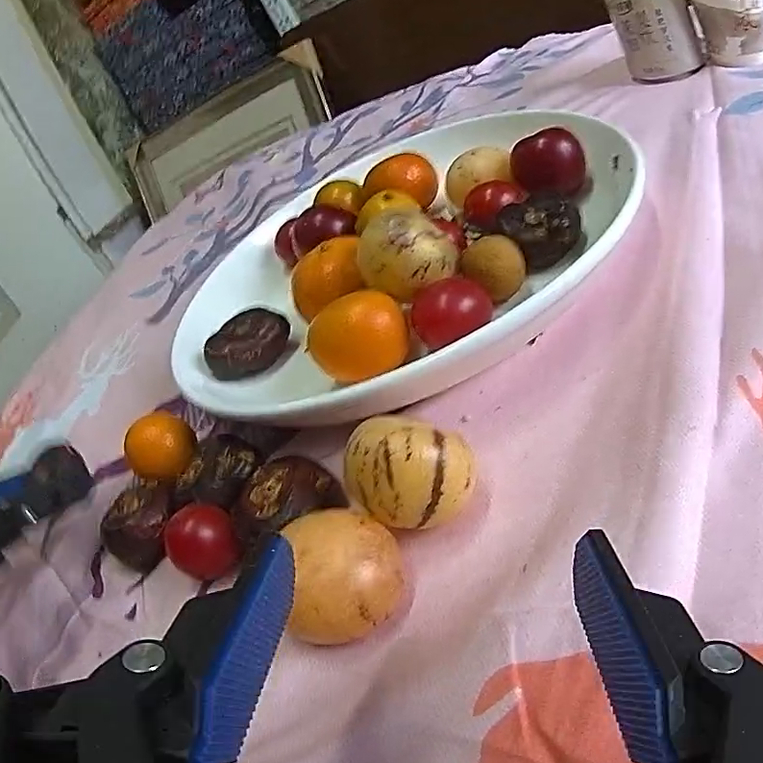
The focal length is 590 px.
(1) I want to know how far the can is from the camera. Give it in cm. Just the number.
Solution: 36.4
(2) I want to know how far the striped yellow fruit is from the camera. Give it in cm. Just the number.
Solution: 16.4
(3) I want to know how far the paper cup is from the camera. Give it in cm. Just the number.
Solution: 32.5
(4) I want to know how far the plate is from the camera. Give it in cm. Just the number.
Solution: 19.5
